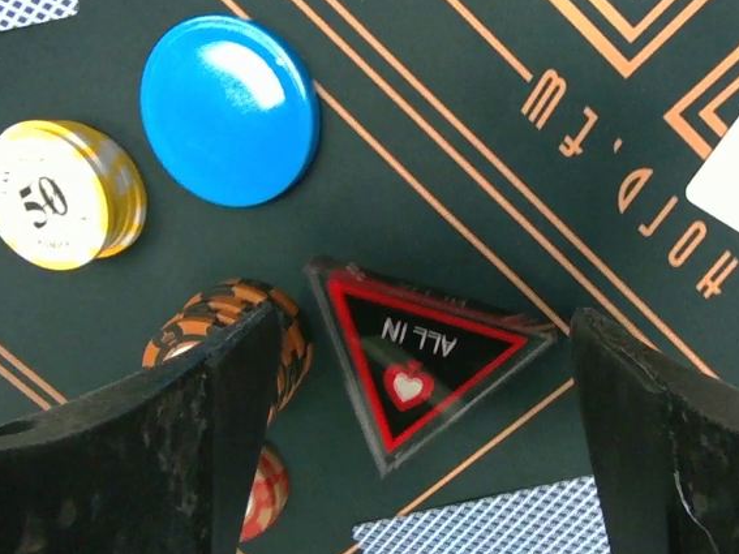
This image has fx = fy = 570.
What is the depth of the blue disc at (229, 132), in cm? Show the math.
Physical size ≈ 4.9 cm
Opposite edges: (229, 17), (229, 205)
Apparent size = 205 - 17 = 188 px
Distance from the camera = focal length * physical size / apparent size = 570 * 4.9 / 188 = 14.9 cm
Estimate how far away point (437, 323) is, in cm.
15.6
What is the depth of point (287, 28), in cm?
14.5
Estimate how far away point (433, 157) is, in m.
0.15
